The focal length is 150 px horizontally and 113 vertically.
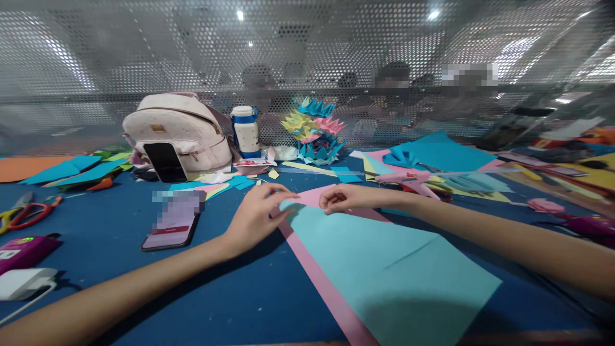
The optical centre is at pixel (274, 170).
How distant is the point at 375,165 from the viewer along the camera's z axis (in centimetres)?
49.2

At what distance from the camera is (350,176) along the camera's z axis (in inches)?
17.41

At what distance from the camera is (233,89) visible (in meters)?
2.942

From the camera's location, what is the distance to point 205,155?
43.1 centimetres

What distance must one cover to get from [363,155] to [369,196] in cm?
36.9

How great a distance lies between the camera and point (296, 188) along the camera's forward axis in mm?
397

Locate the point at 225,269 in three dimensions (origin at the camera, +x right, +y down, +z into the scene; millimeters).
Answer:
(-75, 201, 229)

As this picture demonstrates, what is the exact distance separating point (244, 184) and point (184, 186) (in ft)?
0.539

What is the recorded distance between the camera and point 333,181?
428 millimetres

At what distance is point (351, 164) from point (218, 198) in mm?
434

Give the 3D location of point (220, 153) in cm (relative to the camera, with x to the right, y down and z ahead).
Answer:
(-17.2, -7.0, 47.2)

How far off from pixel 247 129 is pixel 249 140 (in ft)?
0.156

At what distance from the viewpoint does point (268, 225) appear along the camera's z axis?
0.743 feet

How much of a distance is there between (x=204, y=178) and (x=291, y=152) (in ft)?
1.008

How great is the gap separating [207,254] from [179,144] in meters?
0.348

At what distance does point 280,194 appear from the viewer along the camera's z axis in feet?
0.791

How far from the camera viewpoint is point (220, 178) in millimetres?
428

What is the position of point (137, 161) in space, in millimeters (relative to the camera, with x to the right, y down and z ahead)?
(-384, -33, 418)
